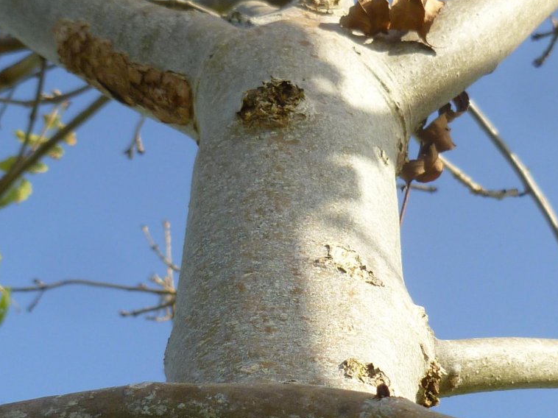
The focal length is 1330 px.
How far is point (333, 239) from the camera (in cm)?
108.0
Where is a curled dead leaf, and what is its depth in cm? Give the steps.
Location: (393, 12)
Opposite edges: (339, 19), (439, 9)
Span in pixels = sqrt((439 - 339)^2 + (19 - 9)^2) = 100 px
Real span: about 10.3 cm
Depth = focal length * real span / span in pixels = 1330 * 10.3 / 100 = 137.0 cm
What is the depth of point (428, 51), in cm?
134.8
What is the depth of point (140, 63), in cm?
140.7
